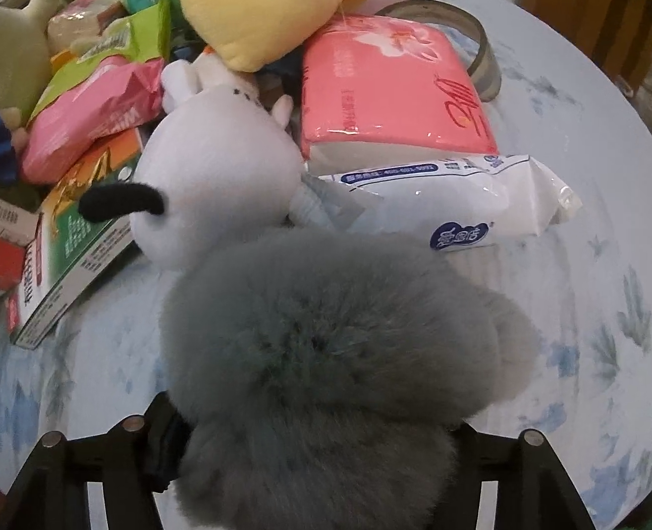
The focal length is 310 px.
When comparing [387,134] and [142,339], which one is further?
[142,339]

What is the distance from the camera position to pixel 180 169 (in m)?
0.081

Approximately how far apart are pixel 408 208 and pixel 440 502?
0.264 feet

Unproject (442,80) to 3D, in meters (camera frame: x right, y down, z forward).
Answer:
(0.055, -0.084, 0.114)

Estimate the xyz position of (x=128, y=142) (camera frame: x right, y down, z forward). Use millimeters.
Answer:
(-101, -67, 126)

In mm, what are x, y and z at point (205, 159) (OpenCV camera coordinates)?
(-35, -32, 83)

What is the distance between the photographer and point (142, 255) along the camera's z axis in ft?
0.475

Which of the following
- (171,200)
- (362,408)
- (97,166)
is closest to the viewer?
(362,408)

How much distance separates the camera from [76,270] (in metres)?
0.108

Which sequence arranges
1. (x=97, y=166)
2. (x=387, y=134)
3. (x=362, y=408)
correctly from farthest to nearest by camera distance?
1. (x=97, y=166)
2. (x=387, y=134)
3. (x=362, y=408)

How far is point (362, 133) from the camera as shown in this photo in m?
0.101

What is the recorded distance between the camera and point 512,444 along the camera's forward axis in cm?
6.1

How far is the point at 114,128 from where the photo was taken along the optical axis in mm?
121

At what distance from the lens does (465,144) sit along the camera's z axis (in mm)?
102

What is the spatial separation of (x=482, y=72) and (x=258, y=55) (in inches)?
6.04

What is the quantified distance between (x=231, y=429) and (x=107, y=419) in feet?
0.355

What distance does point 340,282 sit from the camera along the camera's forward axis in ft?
0.234

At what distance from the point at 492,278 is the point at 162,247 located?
0.145 m

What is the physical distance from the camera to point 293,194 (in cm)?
10.0

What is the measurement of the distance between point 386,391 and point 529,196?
80mm

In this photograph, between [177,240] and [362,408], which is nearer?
[362,408]

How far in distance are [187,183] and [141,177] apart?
0.060 ft

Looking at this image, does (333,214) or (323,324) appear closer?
(323,324)
